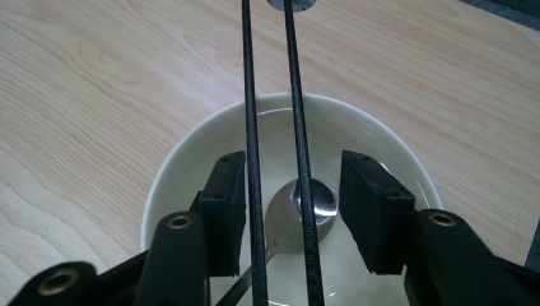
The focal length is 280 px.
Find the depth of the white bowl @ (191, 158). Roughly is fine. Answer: Approximately 13 centimetres.
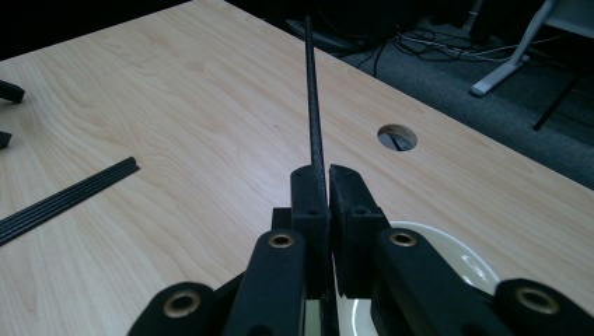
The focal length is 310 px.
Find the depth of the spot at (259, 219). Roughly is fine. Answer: Approximately 31 centimetres.
